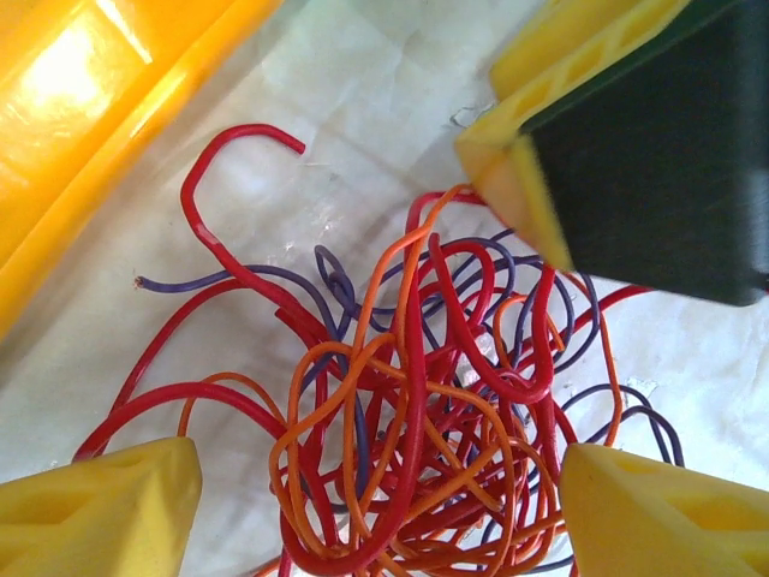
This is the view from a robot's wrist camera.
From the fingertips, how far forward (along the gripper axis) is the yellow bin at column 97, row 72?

about 23 mm

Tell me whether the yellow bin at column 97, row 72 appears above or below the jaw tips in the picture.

above

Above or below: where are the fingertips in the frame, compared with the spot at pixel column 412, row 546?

above

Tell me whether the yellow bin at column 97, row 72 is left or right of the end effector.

left

